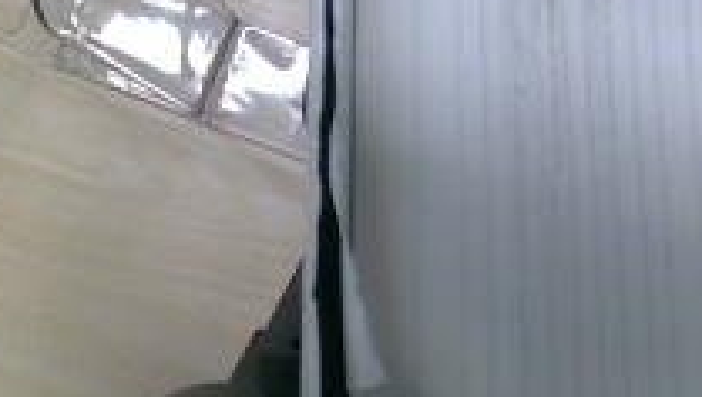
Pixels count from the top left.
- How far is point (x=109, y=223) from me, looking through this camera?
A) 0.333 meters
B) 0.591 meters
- A
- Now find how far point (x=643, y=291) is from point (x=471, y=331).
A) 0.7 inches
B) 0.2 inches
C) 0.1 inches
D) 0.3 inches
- A
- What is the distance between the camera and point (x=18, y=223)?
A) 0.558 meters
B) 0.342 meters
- B
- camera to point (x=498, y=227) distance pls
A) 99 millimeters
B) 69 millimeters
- B
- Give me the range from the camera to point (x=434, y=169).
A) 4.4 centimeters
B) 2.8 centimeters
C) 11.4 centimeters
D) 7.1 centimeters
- D
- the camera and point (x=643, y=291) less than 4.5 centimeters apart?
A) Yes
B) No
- B
